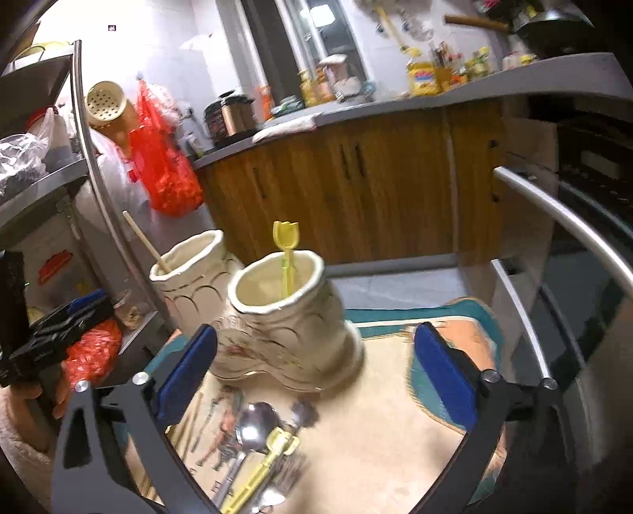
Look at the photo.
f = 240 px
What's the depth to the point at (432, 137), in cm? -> around 77.4 centimeters
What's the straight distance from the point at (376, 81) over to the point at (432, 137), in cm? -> around 66.1 centimeters
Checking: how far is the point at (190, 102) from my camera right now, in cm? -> around 105.2 centimeters
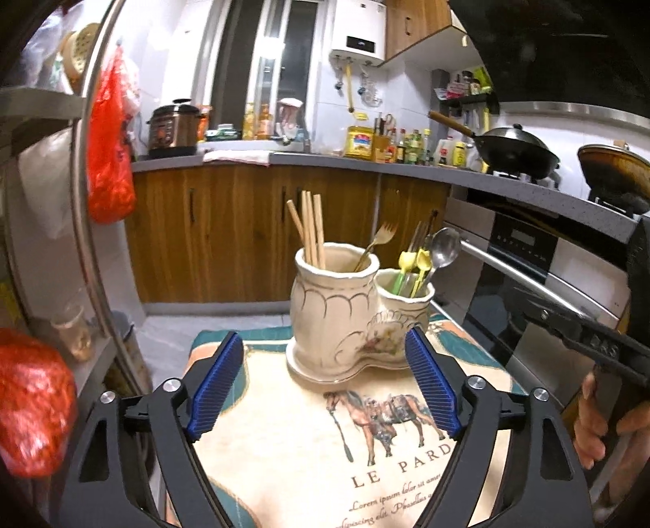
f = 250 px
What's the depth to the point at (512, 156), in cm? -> around 59.1 centimeters
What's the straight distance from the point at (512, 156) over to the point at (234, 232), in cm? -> around 112.4 centimeters
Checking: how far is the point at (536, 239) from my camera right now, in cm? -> around 38.8 centimeters
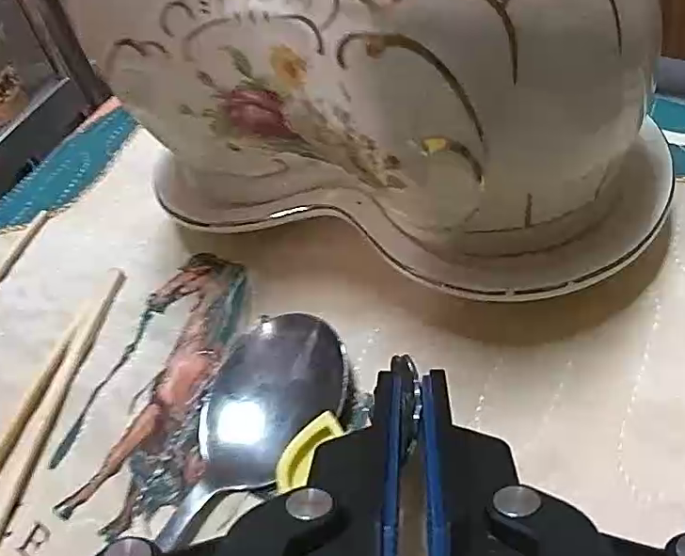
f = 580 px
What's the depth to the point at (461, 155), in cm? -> around 11.3 centimeters
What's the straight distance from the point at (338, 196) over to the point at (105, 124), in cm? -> around 18.8 centimeters
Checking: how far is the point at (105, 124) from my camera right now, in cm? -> around 29.6 centimeters
